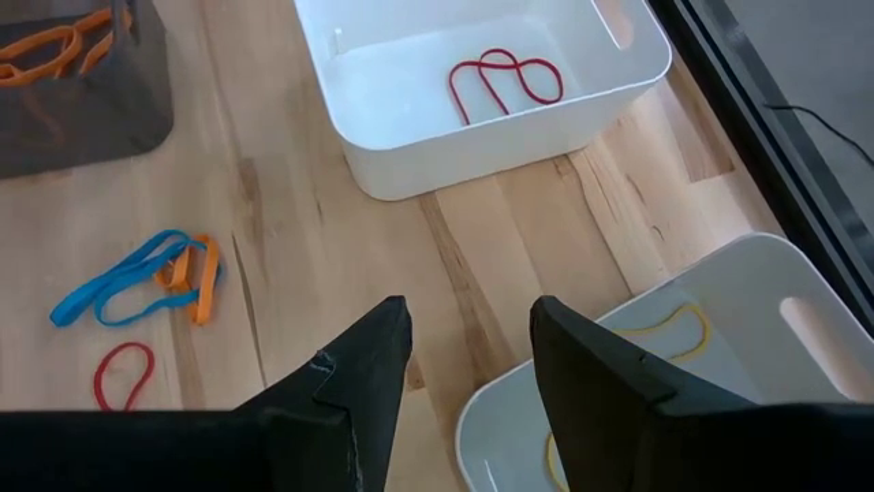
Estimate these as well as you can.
**Question:** What two moves in the plane normal to the approach direction would put the TCP in line with the light grey basket seen at (743, 376)?
(1) 17.8 centimeters to the left, then 11.6 centimeters up
(2) 17.8 centimeters to the right, then 11.6 centimeters down
(3) 17.8 centimeters to the right, then 11.6 centimeters up
(4) 17.8 centimeters to the left, then 11.6 centimeters down
**Answer:** (2) 17.8 centimeters to the right, then 11.6 centimeters down

**Question:** If the hand keeps moving straight where it points, how far until the fingertips are level with the light grey basket seen at (743, 376)?
(1) 13.0 centimeters
(2) 6.4 centimeters
(3) 1.5 centimeters
(4) 3.1 centimeters
**Answer:** (1) 13.0 centimeters

